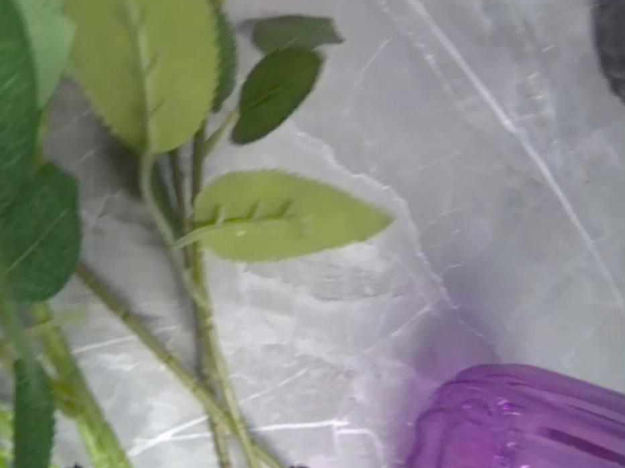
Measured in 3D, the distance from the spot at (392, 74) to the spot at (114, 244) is 163 millimeters.
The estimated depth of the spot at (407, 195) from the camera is 246 millimeters.
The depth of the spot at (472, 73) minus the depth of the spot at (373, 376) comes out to 60 millimeters.
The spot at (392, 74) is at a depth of 243 millimeters.
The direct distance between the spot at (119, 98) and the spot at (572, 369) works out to 319 millimeters.
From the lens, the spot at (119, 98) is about 109 millimeters away.
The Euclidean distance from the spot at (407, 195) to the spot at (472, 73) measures 87 millimeters.
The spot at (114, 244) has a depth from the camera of 147 millimeters.
